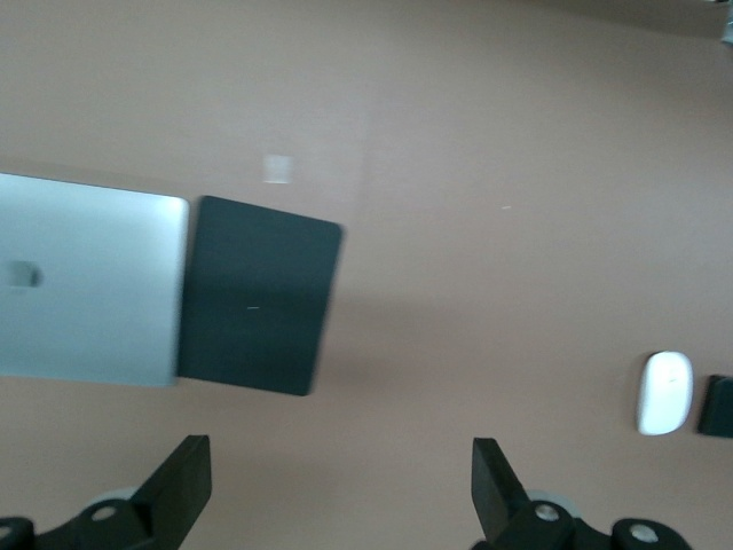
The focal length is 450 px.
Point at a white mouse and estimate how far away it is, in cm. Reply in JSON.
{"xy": [665, 394], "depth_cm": 56.4}
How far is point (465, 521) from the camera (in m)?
0.581
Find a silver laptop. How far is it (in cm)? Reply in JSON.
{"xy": [93, 257], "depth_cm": 46.2}
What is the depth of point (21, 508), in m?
0.503
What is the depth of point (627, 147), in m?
0.532
